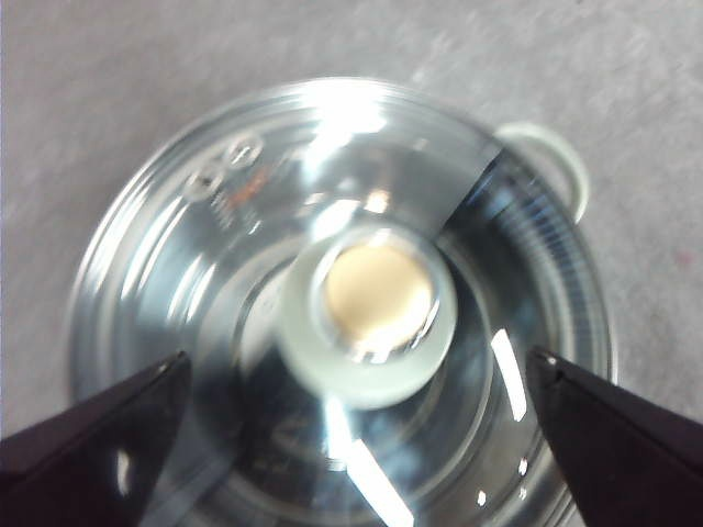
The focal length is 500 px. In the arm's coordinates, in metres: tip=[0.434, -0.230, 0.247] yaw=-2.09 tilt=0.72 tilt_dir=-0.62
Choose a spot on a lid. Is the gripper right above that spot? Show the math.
Lid: pixel (355, 264)
Spot straight below the gripper: (348, 388)
Gap right in the image ≈ 0.002 m
Gap up in the image ≈ 0.041 m
Image right, in the arm's axes = (cos(yaw), sin(yaw)) = (cos(-2.09), sin(-2.09)) = (-0.496, -0.868)
Image up, in the arm's axes = (-sin(yaw), cos(yaw)) = (0.868, -0.496)
Move = gap right * image right + gap up * image up = 0.002 * (-0.496, -0.868) + 0.041 * (0.868, -0.496) = (0.035, -0.022) m
Target = tip + move = (0.434, -0.230) + (0.035, -0.022) = (0.469, -0.252) m
Length of the move = sqrt(0.035^2 + (-0.022)^2) = 0.041 m
Lined up (within 0.02 m)? 0.041 >= 0.02, so no
